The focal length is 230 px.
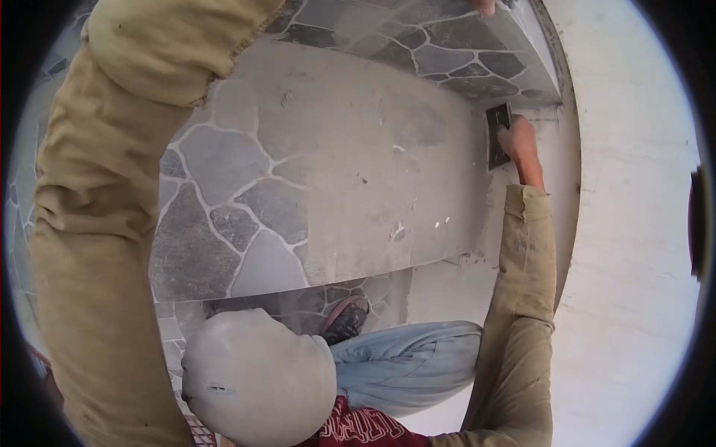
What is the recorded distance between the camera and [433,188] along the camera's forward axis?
15.83 inches

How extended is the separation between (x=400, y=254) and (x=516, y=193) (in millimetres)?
224

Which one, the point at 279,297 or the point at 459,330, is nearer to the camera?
the point at 459,330

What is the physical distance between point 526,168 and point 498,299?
21.6 cm

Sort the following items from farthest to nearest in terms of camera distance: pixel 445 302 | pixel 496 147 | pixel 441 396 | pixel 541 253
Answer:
pixel 445 302, pixel 496 147, pixel 441 396, pixel 541 253

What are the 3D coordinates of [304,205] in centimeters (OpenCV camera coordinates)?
(-6.5, -2.3, 28.7)

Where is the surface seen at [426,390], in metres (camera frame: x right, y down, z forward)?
(0.123, 0.292, 0.312)

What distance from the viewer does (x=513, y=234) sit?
31.1 centimetres

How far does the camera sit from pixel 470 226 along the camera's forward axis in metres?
0.502

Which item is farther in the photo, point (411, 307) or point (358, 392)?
point (411, 307)

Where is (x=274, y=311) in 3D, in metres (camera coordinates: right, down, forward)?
(-0.200, 0.213, 0.515)

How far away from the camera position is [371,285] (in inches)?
26.24

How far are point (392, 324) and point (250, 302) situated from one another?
1.520 feet

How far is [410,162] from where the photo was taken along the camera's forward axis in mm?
366

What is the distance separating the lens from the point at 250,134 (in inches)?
9.24

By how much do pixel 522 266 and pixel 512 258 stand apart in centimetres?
2.3

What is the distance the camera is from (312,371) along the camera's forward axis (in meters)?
0.134

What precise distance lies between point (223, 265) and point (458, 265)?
0.522 meters

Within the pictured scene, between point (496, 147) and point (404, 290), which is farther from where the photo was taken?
point (404, 290)

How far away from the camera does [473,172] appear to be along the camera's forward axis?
1.541 ft

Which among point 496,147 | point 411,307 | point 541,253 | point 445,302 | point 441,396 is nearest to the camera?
point 541,253

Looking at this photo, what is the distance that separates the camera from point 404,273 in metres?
0.715

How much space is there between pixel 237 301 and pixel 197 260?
10.06 inches
